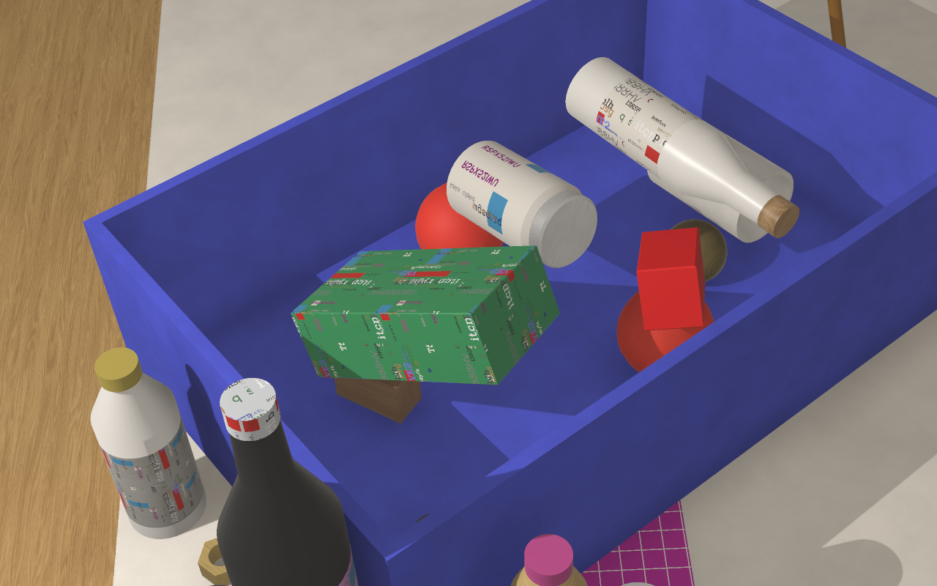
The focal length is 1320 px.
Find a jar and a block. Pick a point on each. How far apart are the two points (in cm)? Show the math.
Jar: pixel (521, 203), depth ≈ 103.7 cm
Block: pixel (671, 279), depth ≈ 97.5 cm
Offset across the image ≈ 12.4 cm
Depth offset = 103.7 - 97.5 = 6.2 cm
Distance = sqrt(offset across the image^2 + depth offset^2) = sqrt(12.4^2 + 6.2^2) = 13.9 cm
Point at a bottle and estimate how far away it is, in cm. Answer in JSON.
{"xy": [277, 503], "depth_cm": 74.1}
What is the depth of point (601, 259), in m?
1.194
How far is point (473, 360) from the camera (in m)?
0.943
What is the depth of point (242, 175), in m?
1.076
